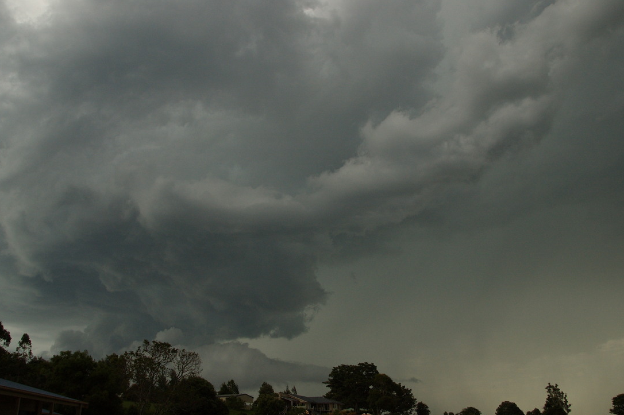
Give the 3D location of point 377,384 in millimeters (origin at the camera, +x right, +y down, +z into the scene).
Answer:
(11309, 30620, 74449)

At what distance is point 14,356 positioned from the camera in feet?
193

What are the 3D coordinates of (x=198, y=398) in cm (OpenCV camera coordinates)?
(-1301, 2201, 4933)

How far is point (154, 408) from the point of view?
4924 cm

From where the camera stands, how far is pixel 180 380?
46424 millimetres

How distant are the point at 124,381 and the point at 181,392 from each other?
6.43 metres

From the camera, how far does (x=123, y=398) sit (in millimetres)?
50324

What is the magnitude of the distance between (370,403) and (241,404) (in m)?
26.6

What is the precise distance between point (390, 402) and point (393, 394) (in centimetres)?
1260

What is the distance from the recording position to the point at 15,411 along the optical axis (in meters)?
24.2

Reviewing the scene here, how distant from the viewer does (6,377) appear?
5265cm

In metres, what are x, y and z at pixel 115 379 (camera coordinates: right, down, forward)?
(-21.43, 18.84, 47.00)

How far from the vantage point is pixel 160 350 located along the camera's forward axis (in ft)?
151

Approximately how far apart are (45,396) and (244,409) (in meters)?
57.1

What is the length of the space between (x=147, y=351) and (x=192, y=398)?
25.7ft

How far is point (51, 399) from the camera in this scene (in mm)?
26828

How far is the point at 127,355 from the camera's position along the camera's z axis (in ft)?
149
